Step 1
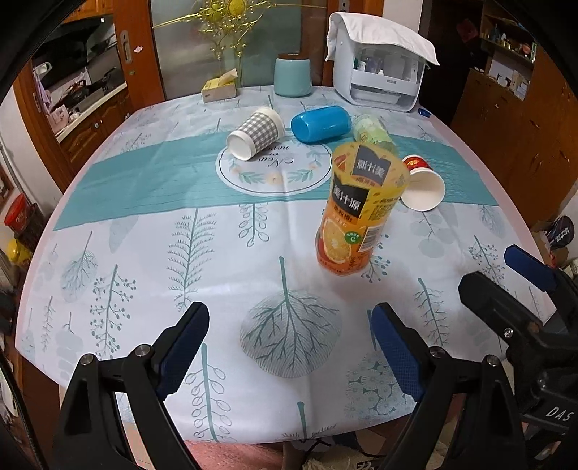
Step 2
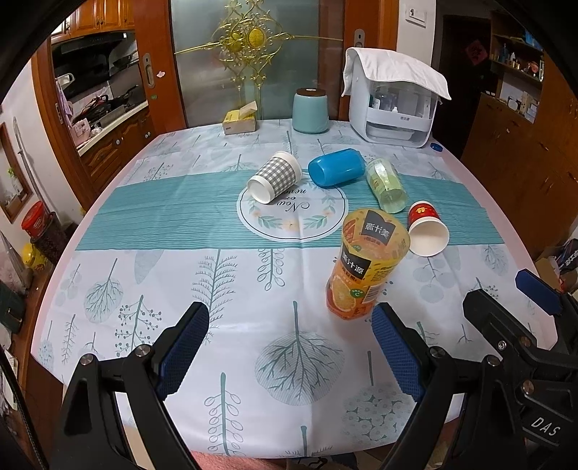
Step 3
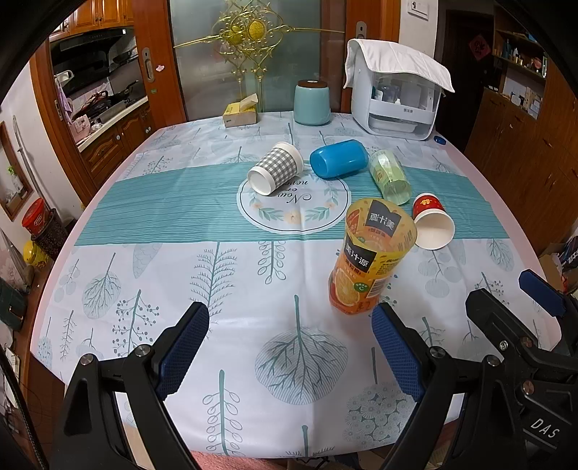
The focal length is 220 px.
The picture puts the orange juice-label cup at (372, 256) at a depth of sixteen centimetres.
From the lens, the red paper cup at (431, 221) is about twenty-nine centimetres away.
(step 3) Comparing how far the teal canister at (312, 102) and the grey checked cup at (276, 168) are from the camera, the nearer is the grey checked cup.
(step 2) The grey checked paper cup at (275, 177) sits thirty-seven centimetres from the camera.
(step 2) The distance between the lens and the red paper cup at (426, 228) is thirty centimetres.
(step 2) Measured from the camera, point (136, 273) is thirty centimetres away.
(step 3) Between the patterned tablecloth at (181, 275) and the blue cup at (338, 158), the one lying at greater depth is the blue cup.
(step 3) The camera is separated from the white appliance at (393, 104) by forty-seven centimetres.
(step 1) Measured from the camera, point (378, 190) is fourteen centimetres away.
